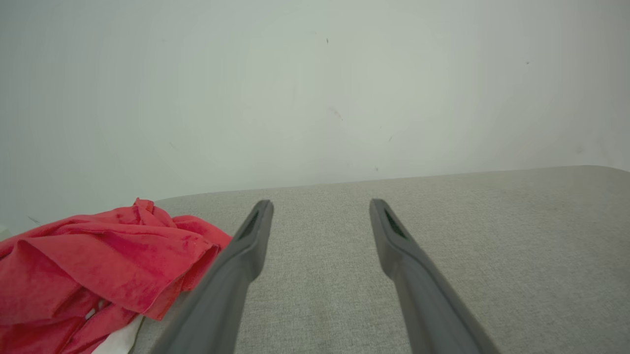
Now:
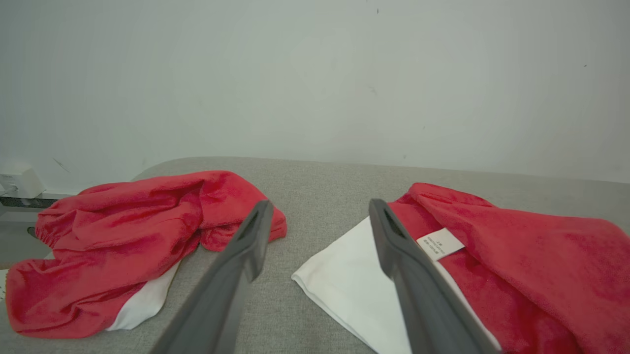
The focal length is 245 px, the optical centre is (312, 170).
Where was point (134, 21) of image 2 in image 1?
[98, 74]
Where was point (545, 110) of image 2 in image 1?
[499, 108]
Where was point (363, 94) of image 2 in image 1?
[327, 116]
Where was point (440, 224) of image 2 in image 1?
hidden
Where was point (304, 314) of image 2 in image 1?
[268, 341]
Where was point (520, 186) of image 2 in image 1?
[479, 184]
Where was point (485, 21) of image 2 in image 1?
[427, 37]
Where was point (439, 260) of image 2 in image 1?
hidden
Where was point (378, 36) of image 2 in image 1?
[332, 62]
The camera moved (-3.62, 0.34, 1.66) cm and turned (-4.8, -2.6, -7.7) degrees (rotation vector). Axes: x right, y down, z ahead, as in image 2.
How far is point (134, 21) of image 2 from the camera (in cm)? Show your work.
In image 1: (98, 74)
Lens distortion: too large to triangulate
Depth ~ 52.0 cm
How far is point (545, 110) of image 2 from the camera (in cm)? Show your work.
In image 1: (499, 108)
Lens distortion: too large to triangulate
Depth ~ 63.3 cm
